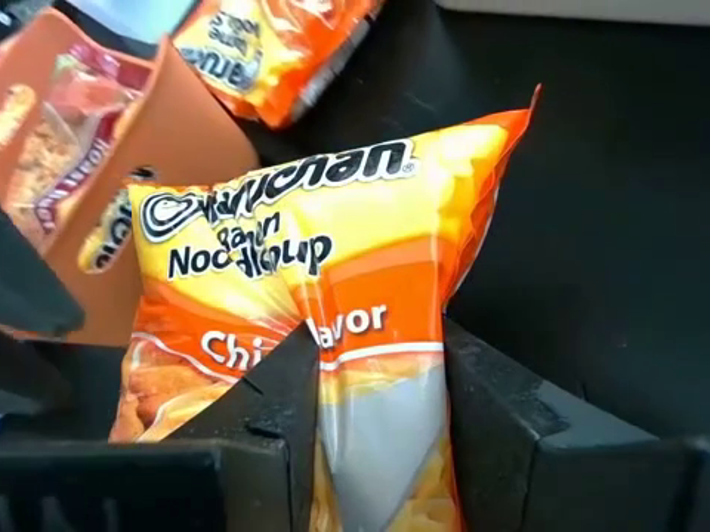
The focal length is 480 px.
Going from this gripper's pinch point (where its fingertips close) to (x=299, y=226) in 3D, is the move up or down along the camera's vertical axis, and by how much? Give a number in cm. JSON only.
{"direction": "up", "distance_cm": 2.7}

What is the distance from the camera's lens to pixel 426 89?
21.0 cm

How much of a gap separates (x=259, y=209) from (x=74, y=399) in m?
0.210

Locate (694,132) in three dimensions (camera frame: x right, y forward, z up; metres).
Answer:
(0.102, 0.147, 0.040)

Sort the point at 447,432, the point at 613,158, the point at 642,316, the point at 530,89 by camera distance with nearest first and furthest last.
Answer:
the point at 447,432
the point at 642,316
the point at 613,158
the point at 530,89

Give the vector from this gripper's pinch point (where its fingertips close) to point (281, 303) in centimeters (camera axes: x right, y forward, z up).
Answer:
(-2.4, 0.2, 1.0)

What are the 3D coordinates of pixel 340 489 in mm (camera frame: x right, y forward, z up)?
(-3, 91, -42)

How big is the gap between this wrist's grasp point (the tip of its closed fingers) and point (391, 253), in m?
0.024

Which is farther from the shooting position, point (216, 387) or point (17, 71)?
point (17, 71)

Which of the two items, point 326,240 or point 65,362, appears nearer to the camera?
point 326,240

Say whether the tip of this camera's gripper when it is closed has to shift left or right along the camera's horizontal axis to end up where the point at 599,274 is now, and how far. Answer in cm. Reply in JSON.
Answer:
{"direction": "right", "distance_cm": 6.6}

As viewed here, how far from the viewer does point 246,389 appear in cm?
7.2

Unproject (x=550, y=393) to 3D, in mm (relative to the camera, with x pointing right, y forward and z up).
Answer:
(29, 72, -19)

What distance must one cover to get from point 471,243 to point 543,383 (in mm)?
37

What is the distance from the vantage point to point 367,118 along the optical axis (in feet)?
0.727

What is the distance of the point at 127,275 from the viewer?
0.177 meters

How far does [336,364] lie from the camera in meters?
0.093

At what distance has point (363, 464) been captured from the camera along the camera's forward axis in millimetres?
89

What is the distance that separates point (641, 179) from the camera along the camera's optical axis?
0.493ft

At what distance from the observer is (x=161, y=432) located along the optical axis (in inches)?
4.70

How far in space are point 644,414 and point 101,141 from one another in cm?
24.0

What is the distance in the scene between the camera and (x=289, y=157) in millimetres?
240

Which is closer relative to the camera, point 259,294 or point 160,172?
point 259,294

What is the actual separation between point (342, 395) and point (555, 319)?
0.085m

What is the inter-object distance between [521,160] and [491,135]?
0.076 metres

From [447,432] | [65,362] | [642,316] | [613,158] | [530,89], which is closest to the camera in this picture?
[447,432]

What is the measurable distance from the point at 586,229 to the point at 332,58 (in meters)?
0.136
